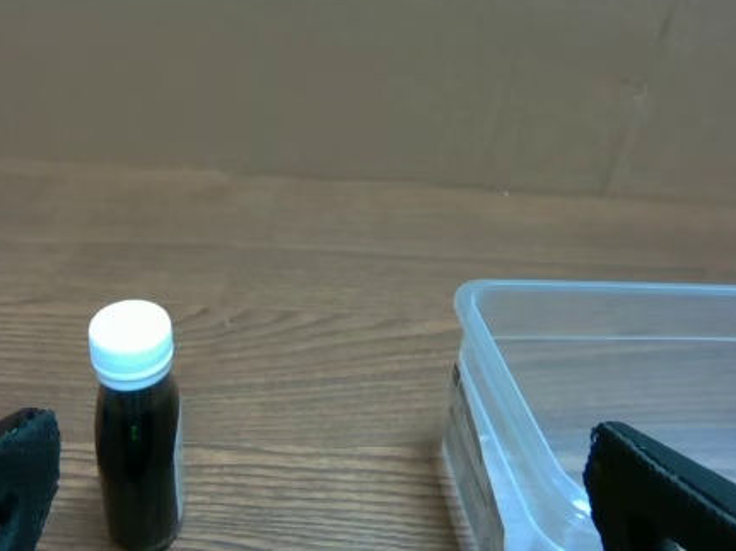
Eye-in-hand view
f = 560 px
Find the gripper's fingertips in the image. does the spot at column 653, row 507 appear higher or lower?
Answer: lower
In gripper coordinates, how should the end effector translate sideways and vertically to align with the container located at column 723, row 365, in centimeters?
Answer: right 23.6; down 13.4
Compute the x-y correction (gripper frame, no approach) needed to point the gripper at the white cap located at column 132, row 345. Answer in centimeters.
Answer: left 6.6; down 4.5
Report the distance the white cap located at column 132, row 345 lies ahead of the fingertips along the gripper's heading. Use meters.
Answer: 0.089
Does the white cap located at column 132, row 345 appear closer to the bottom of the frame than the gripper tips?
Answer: no
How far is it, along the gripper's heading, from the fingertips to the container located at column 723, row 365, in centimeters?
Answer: 18.9
